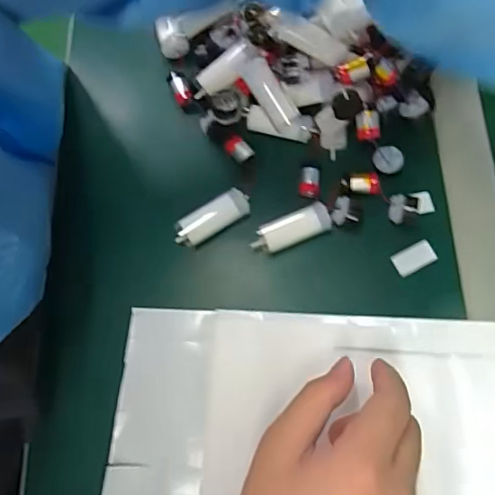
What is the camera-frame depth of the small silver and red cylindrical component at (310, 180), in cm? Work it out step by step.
Edge pixels: (309, 166), (309, 199)
Actual size across the view ≈ 2.4 cm
Size in pixels = 199 - 166 = 33 px
Focal length ≈ 520 px
Depth = focal length × actual size / size in pixels = 520 × 2.4 / 33 = 37.8 cm
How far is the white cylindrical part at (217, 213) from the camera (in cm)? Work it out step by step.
Edge pixels: (175, 241), (247, 197)
Actual size across the view ≈ 6.1 cm
Size in pixels = √((247 - 175)² + (241 - 197)²) = 84 px
Depth = focal length × actual size / size in pixels = 520 × 6.1 / 84 = 37.8 cm
